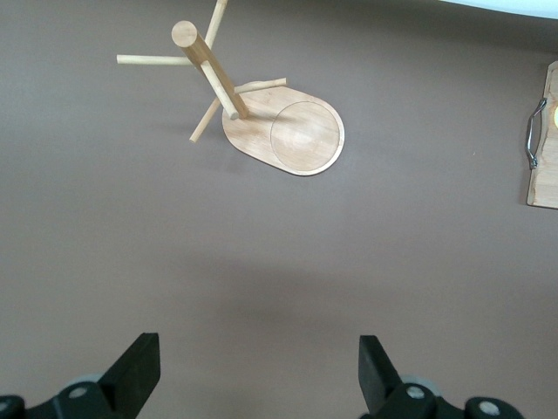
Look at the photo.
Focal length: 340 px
Do you see a rack anywhere? (Y/N)
=> Y.
How far do you reckon the spot at pixel [111, 267] is from the spot at pixel [479, 234], in metres? Roughly is fine.
=> 0.67
